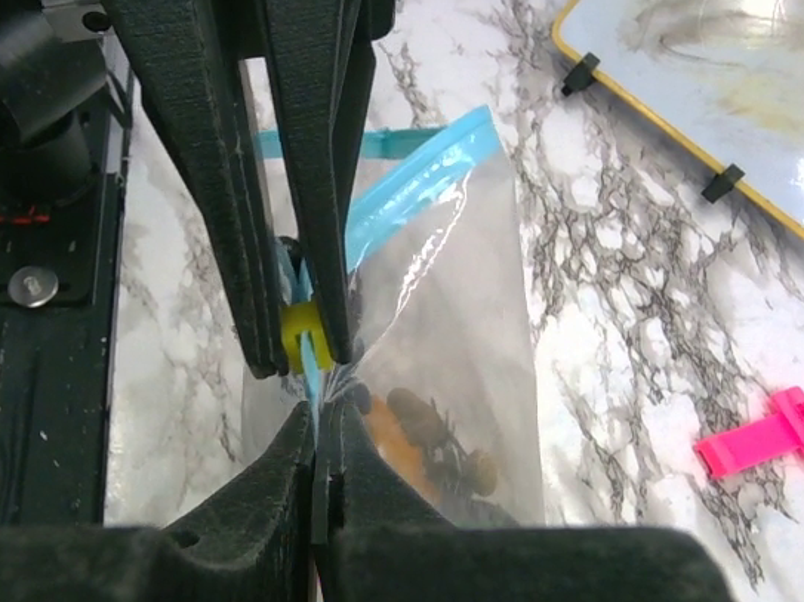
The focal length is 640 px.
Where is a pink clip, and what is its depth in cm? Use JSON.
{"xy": [797, 431], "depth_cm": 41.7}
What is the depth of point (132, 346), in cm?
39.9
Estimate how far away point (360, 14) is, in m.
0.140
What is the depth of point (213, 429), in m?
0.381
